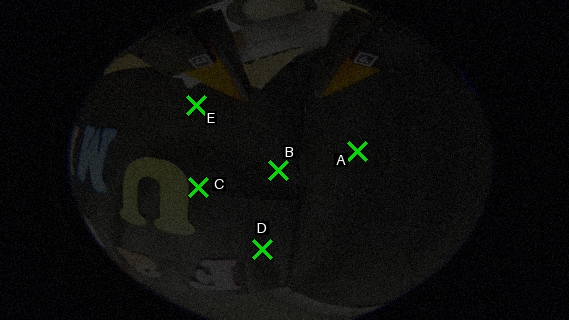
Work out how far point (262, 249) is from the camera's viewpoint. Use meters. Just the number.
0.575
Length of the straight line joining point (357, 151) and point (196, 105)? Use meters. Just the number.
0.742
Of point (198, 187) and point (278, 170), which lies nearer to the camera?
point (198, 187)
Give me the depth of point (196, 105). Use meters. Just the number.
0.512
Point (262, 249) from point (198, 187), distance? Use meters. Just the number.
0.470
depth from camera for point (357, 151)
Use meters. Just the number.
0.547
